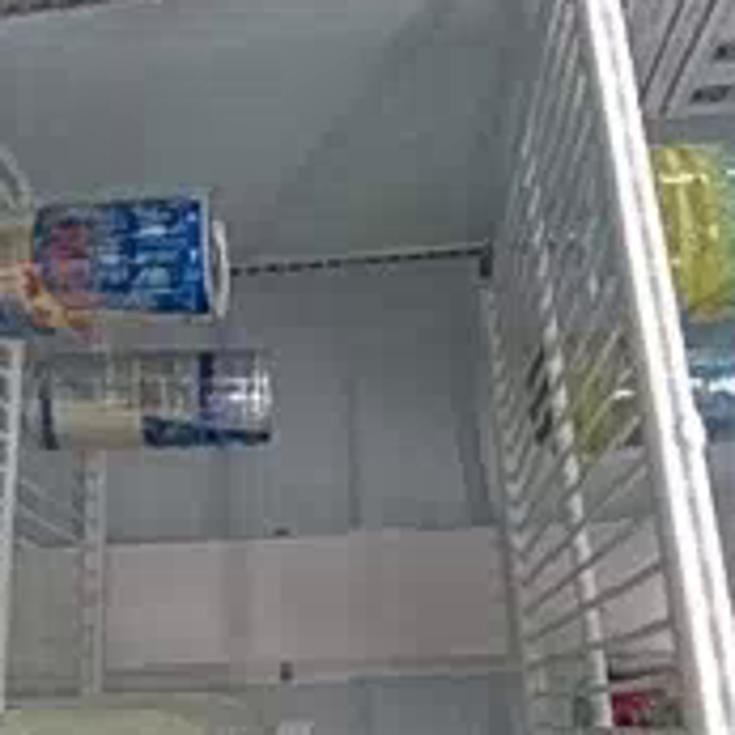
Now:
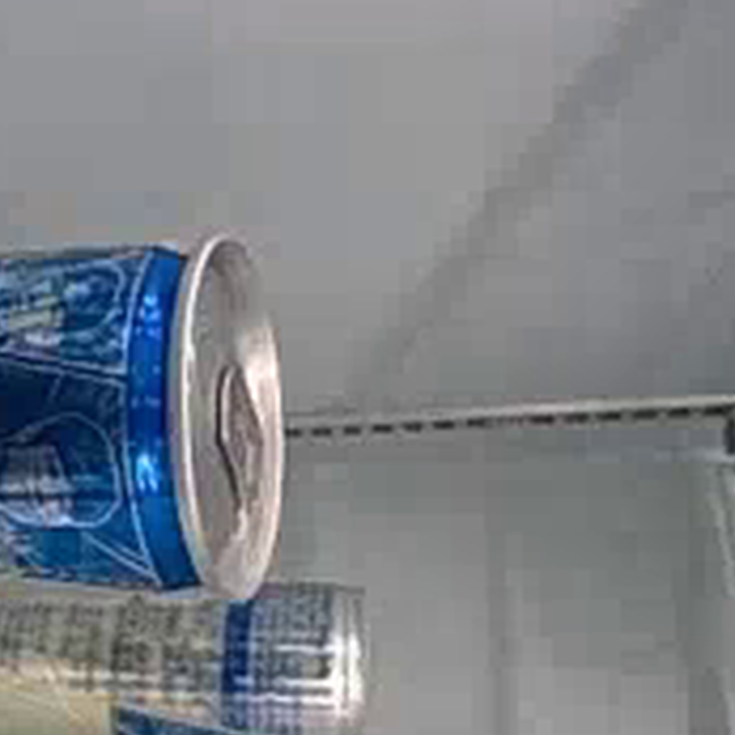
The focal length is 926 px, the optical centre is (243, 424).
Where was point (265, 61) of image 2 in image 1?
[208, 75]
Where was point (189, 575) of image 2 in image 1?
[206, 306]
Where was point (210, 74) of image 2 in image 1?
[179, 81]
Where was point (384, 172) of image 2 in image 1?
[271, 125]
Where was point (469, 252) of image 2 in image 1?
[320, 165]
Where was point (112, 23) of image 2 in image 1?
[129, 58]
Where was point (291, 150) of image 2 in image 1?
[220, 115]
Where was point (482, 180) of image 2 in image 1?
[324, 128]
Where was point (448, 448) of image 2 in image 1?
[316, 281]
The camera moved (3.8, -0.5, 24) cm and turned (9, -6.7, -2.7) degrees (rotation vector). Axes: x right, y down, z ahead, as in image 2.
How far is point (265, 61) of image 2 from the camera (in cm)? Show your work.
Same point in image 1: (208, 75)
Lens distortion: small
With the camera's turn undone = (208, 75) rotated by (-9, 6.7, 2.7) degrees = (328, 234)
Parallax in y = 234 - 61 = 173 px
Pixels from centre = 234 - 424 = -190 px
Depth = (focal length × move down - pixels from centre × move ahead) / parallax = (926 × (-0.5) - (-190) × 24) / 173 = (-463 - (-4560)) / 173 = 4097 / 173 = 23.7 cm
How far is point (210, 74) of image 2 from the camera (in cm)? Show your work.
Same point in image 1: (179, 81)
Lens distortion: small
With the camera's turn undone = (179, 81) rotated by (-9, 6.7, 2.7) degrees = (300, 239)
Parallax in y = 239 - 74 = 165 px
Pixels from centre = 239 - 424 = -185 px
Depth = (focal length × move down - pixels from centre × move ahead) / parallax = (926 × (-0.5) - (-185) × 24) / 165 = (-463 - (-4440)) / 165 = 3977 / 165 = 24.1 cm
